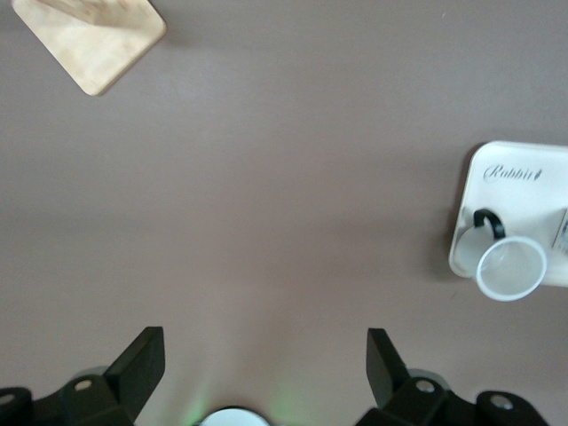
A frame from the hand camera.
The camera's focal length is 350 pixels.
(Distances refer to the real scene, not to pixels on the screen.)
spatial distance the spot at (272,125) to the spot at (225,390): 50.6 cm
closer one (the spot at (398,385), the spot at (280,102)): the spot at (398,385)
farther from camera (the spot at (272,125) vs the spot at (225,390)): the spot at (225,390)
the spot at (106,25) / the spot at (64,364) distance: 61.3 cm
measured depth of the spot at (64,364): 66.3 cm
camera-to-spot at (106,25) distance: 48.9 cm
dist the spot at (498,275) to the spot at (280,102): 44.7 cm
